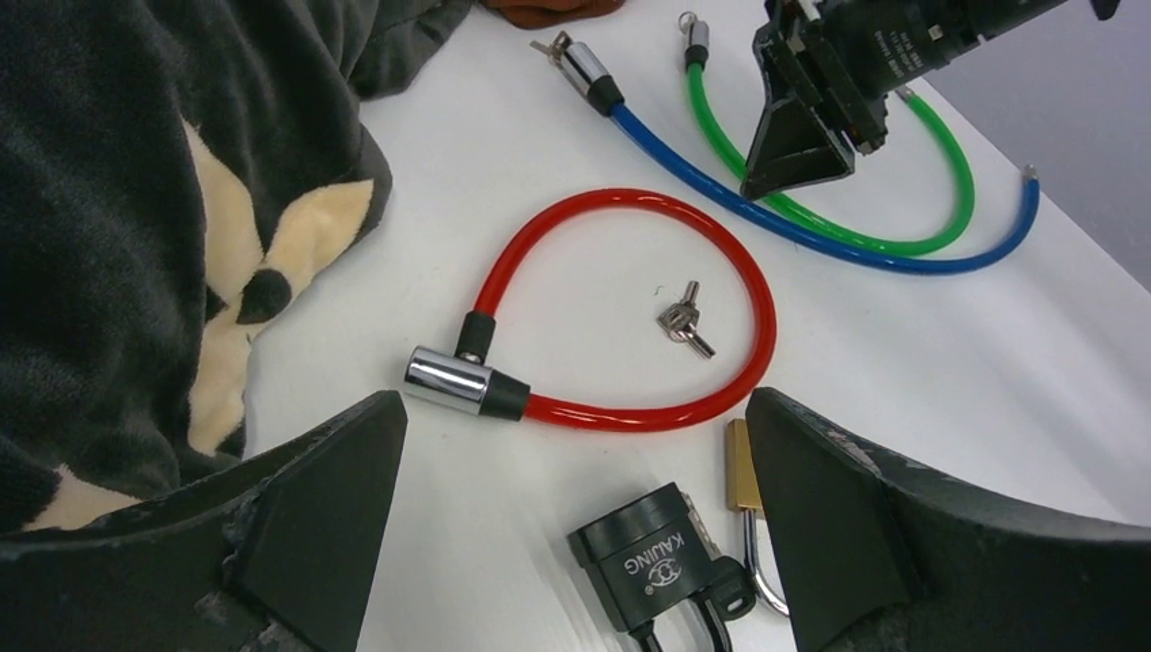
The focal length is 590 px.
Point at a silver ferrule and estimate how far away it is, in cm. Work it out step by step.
Pixel: (449, 381)
Edge pixels: (406, 368), (487, 392)
Apparent size = sqrt((487 - 406)**2 + (392 - 368)**2) = 84 px
Actual size ~ 4.0 cm
Depth = focal length * actual size / apparent size = 590 * 4.0 / 84 = 28.1 cm
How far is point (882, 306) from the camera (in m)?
0.437
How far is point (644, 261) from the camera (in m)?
0.391
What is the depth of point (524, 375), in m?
0.320
